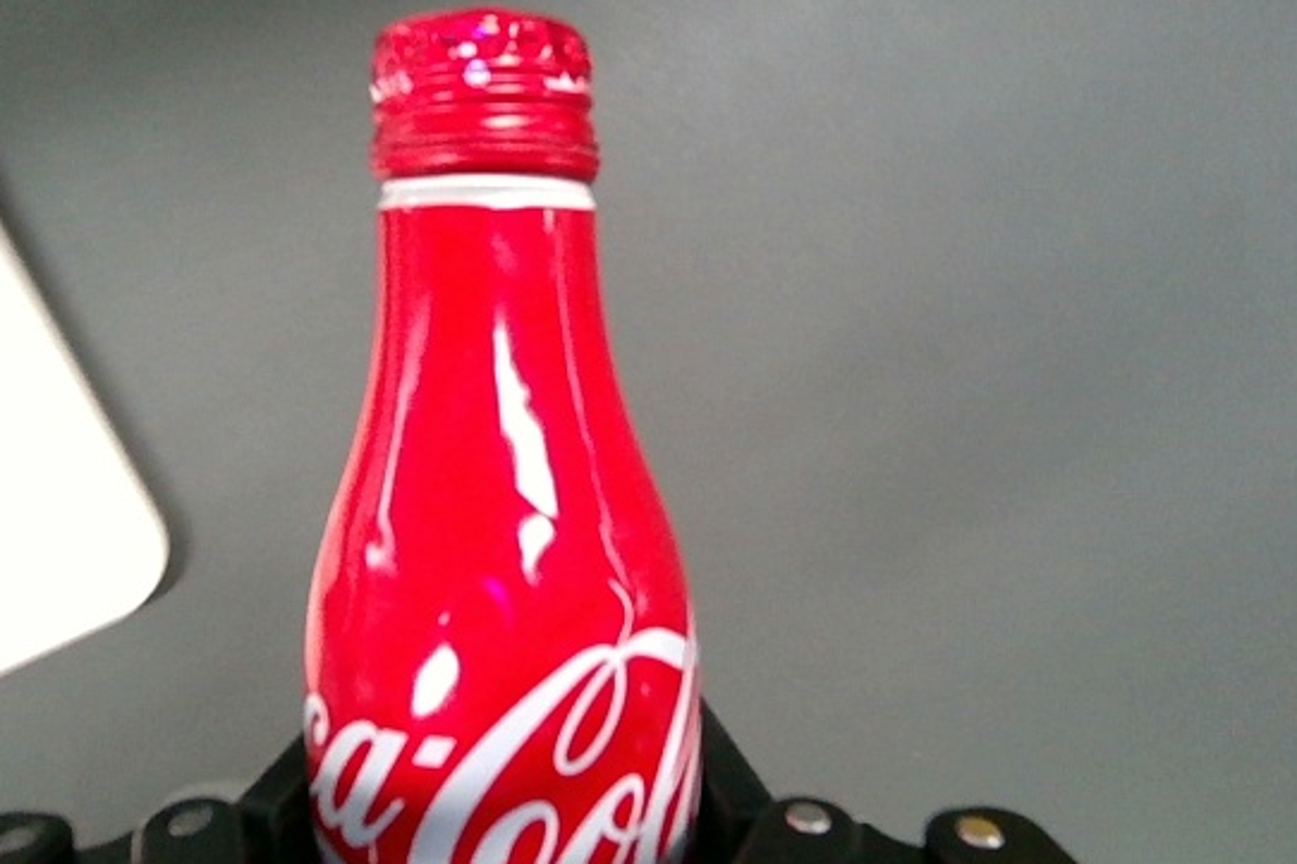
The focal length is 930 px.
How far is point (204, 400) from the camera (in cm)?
44.5
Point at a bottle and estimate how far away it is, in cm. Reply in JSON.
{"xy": [501, 719], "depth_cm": 9.8}
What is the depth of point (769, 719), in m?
0.512
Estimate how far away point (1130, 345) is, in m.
0.511
